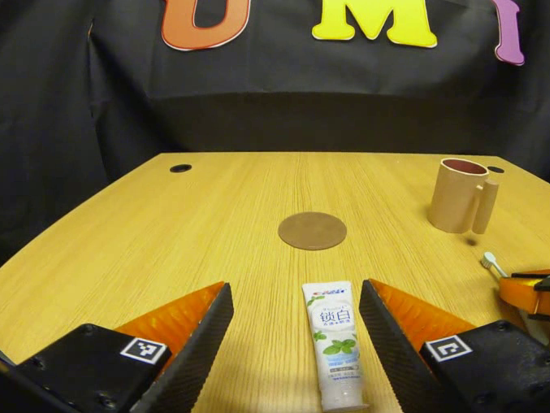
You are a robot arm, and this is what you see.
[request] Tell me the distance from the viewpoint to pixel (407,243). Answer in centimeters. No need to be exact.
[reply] 29 centimeters
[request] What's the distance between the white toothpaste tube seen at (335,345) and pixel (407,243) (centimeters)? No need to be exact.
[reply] 18 centimeters
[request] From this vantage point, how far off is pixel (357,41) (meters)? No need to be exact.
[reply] 0.50 meters
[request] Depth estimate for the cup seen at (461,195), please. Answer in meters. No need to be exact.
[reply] 0.26 meters
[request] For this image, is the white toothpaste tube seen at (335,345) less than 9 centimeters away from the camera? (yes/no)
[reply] no
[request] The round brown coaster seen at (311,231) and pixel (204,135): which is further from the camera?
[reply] pixel (204,135)
